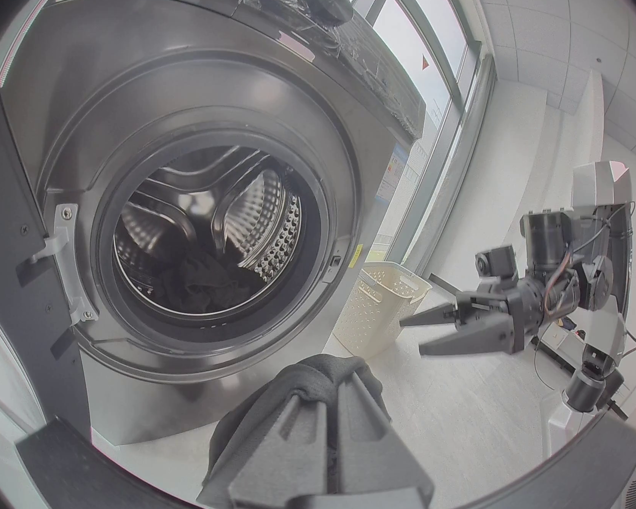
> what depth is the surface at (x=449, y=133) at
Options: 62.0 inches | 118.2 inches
62.0 inches
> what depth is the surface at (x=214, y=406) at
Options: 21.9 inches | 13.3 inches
13.3 inches
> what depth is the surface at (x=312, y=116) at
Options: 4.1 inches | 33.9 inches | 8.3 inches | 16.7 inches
8.3 inches
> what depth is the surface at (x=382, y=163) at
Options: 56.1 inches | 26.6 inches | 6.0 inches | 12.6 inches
12.6 inches
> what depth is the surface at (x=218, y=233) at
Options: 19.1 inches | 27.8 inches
19.1 inches
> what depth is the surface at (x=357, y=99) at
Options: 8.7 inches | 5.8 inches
8.7 inches
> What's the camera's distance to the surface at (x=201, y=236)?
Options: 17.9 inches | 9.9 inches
17.9 inches
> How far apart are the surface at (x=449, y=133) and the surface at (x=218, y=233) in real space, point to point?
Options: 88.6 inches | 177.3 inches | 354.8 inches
88.6 inches
